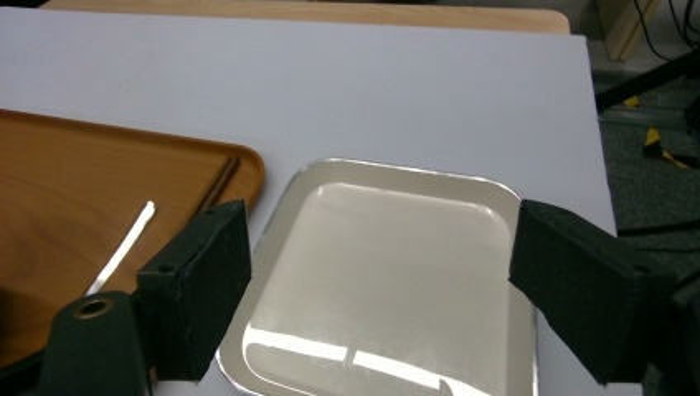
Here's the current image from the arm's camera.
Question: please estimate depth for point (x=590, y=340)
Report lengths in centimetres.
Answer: Around 7.2 centimetres.

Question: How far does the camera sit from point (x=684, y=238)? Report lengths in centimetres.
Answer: Estimated at 85.6 centimetres.

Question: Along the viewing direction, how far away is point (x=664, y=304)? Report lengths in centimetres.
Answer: Approximately 6.3 centimetres.

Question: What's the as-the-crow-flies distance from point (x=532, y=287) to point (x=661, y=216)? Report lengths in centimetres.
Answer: roughly 109.3 centimetres

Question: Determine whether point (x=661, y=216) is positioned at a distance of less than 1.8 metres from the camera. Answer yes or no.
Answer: yes

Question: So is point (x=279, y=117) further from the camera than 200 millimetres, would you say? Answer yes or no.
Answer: yes

